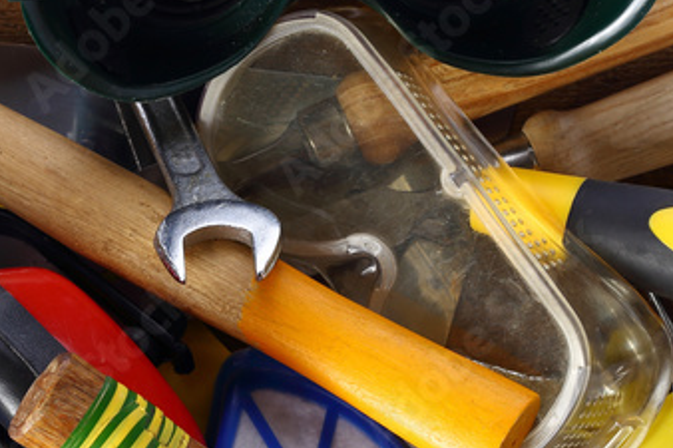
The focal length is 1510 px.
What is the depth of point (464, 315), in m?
0.432
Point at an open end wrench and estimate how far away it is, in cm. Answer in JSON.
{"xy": [198, 190], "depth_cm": 41.8}
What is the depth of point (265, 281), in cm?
41.2
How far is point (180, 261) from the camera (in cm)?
40.6
